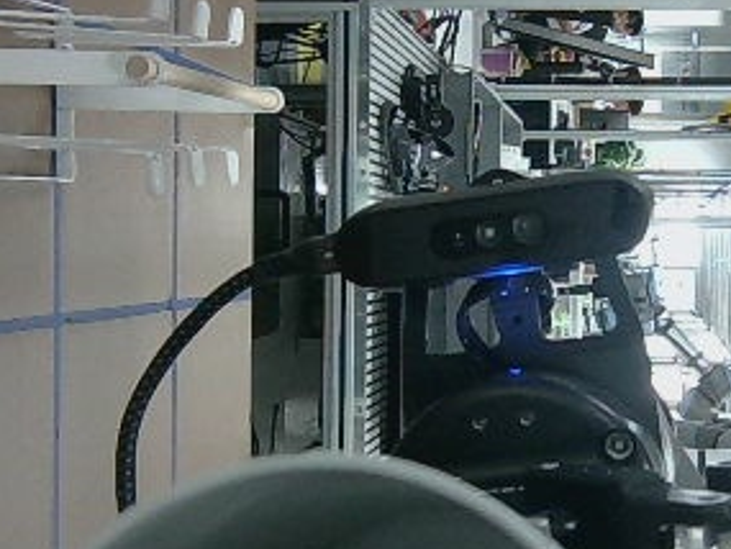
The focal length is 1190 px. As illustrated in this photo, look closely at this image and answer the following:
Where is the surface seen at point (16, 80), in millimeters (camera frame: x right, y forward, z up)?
(-218, 789, 123)

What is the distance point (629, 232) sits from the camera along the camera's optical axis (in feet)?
1.17

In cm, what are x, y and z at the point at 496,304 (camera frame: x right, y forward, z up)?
(3.9, 35.8, -0.9)

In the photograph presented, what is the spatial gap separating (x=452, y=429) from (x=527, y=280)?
0.260 feet

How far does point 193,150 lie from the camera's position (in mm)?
1193

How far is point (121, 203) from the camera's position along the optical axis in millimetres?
1075

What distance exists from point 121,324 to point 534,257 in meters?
0.77

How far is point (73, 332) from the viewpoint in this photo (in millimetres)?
995

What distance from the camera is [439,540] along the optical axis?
8.35 inches

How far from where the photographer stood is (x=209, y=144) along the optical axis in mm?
1275

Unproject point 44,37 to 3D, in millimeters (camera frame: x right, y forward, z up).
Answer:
(-236, 926, 177)

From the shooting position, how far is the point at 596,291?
14.93 inches

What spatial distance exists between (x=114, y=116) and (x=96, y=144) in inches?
3.25

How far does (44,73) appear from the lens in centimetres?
78.1

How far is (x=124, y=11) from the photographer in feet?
3.51
